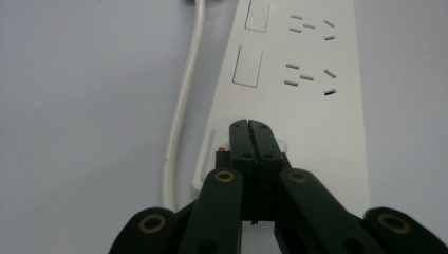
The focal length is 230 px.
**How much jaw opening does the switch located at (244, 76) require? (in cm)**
roughly 1.4 cm

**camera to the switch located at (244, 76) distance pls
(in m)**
The depth is 0.130 m.

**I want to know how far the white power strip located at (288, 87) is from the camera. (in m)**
0.130 m, roughly.

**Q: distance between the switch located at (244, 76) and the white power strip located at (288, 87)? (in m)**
About 0.026 m apart.

